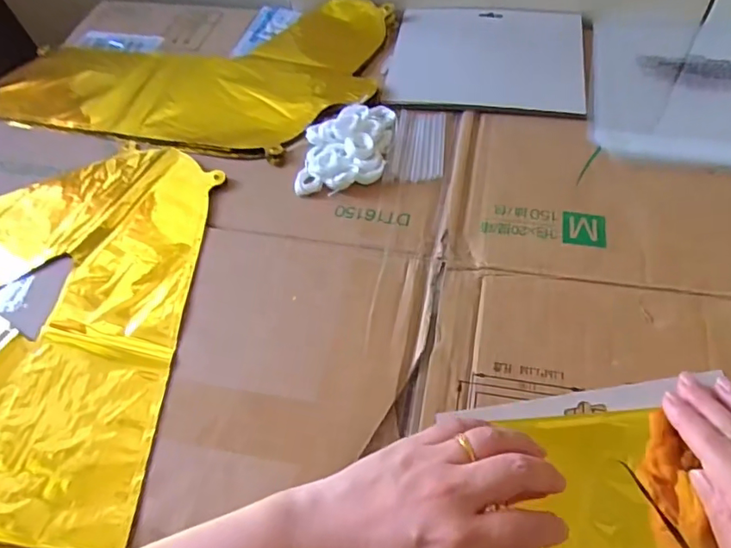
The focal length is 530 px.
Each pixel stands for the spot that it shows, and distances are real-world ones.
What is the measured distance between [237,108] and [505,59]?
28.1 cm

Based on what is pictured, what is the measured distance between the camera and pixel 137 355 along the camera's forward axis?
0.394m

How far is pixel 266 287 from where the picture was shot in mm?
417

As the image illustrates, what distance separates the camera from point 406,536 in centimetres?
24.3

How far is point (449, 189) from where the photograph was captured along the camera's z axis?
0.452m

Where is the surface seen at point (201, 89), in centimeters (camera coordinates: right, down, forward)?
(-17.1, -19.3, 56.3)

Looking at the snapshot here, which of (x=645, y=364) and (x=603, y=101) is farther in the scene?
(x=603, y=101)

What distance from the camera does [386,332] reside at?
0.383m

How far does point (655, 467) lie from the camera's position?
0.307m

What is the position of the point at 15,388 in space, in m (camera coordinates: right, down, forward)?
(-0.249, 0.081, 0.392)

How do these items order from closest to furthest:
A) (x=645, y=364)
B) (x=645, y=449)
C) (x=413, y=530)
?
1. (x=413, y=530)
2. (x=645, y=449)
3. (x=645, y=364)

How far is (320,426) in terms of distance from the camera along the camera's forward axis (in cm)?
35.4

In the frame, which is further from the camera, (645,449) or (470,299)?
(470,299)

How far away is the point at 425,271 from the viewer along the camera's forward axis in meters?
0.406

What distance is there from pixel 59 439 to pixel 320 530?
0.724 feet

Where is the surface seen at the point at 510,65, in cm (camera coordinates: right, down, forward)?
(15.1, -21.7, 53.6)

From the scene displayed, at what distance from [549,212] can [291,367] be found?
240mm

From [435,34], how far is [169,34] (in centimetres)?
31.6

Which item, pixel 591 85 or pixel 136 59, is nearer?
pixel 591 85

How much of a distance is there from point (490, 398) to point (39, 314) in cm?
35.0

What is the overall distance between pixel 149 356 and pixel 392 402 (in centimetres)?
18.0

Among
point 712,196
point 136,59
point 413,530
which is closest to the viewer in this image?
point 413,530

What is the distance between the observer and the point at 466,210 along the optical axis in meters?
0.436
